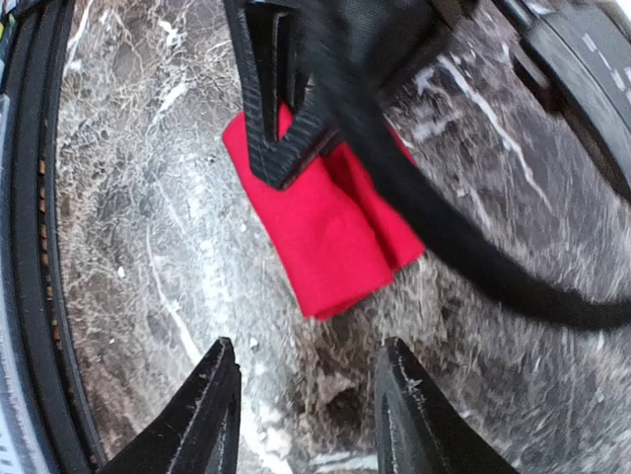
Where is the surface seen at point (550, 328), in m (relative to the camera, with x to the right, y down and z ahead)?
(0.110, 0.040, 0.120)

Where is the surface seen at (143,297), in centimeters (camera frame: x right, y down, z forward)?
(-7.3, 2.7, 14.0)

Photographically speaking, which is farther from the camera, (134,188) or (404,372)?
(134,188)

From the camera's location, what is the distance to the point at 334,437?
12.4 centimetres

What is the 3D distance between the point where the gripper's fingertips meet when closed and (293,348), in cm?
5.3

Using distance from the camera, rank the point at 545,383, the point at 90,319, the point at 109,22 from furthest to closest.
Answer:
the point at 109,22, the point at 90,319, the point at 545,383

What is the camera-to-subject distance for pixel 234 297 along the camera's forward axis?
136mm

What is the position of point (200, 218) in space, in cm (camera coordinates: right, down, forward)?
(-4.5, -0.8, 14.2)

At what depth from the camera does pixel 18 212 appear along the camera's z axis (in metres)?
0.155

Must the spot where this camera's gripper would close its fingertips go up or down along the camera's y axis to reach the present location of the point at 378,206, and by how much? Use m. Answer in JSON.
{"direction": "up", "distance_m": 0.042}

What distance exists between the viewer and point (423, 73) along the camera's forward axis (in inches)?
5.56

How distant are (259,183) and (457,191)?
8.2 cm

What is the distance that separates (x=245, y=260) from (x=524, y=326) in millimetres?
124

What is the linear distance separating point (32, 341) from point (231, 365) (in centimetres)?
16.0

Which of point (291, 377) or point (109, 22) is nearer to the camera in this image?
point (291, 377)

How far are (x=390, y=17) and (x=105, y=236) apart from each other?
15.2 cm

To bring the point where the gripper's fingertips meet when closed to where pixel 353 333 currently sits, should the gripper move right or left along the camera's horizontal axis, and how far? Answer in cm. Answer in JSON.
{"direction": "right", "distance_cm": 1.8}

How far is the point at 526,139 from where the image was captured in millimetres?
132

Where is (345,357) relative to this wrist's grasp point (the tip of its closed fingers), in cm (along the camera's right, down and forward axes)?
(1.5, 1.8, 4.8)

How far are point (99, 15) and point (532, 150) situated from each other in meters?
0.281

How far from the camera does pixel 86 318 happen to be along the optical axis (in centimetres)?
14.2

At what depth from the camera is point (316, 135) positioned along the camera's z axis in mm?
99

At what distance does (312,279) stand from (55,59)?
23.5 cm

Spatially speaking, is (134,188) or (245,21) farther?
(134,188)

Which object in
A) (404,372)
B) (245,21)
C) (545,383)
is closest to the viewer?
(404,372)

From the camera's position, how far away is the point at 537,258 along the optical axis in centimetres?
12.5

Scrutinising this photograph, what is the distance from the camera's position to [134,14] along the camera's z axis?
16.7 cm
